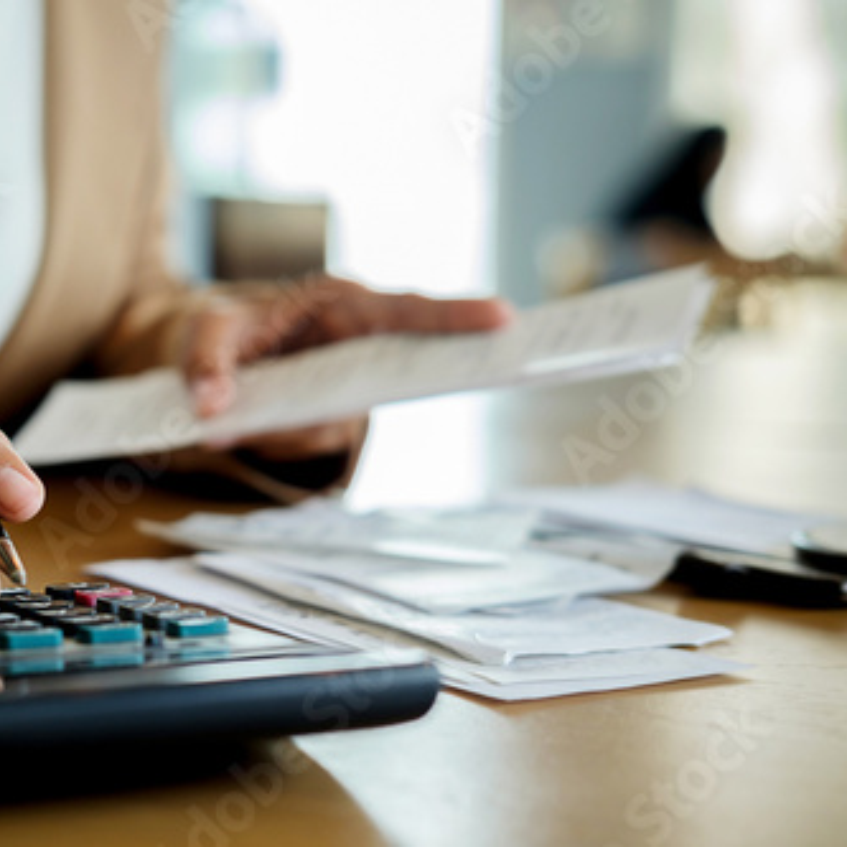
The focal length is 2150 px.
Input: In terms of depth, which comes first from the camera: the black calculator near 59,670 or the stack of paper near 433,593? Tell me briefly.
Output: The black calculator is closer.
